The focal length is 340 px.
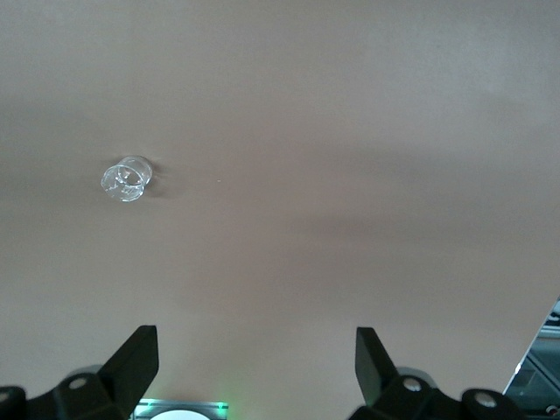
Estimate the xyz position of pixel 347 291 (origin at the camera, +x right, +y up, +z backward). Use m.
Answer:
(0.113, -0.138, -0.582)

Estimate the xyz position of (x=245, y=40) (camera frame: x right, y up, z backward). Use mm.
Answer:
(-46, 213, -420)

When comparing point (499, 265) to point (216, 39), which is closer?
point (216, 39)

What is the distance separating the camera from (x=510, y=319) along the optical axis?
639 mm

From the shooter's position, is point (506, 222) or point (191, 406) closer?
point (506, 222)

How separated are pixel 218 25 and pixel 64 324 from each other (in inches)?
20.74

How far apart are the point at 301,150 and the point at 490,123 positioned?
0.28 metres

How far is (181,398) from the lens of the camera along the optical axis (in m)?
0.65

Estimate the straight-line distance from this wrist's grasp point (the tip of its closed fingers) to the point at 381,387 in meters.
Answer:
0.07

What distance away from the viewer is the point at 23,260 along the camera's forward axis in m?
0.51

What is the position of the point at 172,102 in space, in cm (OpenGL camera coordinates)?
(-14.3, 14.2, -44.2)

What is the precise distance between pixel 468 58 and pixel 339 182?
0.24 meters

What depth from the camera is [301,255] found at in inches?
21.52

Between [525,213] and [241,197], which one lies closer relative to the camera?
[241,197]

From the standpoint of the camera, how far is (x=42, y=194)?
47.5 centimetres

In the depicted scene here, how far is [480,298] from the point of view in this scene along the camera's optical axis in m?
0.61

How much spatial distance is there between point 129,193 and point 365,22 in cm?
38.7

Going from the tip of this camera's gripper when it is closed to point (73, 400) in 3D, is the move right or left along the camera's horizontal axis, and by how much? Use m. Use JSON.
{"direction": "left", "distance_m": 0.048}

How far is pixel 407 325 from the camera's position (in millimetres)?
623

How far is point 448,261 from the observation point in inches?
22.64

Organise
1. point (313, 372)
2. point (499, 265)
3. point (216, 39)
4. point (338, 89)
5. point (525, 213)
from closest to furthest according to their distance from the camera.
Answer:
1. point (216, 39)
2. point (338, 89)
3. point (525, 213)
4. point (499, 265)
5. point (313, 372)

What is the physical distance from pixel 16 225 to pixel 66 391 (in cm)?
50.8

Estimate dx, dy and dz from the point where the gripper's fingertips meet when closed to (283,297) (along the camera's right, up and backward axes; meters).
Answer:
(0.014, -0.086, -0.412)

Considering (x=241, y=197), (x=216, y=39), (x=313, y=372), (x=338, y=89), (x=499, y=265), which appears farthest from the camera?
(x=313, y=372)

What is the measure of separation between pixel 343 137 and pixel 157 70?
0.26 metres

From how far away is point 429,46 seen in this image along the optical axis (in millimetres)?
441

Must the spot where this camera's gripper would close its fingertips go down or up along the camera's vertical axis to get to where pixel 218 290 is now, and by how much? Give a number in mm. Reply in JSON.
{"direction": "down", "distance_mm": 72}
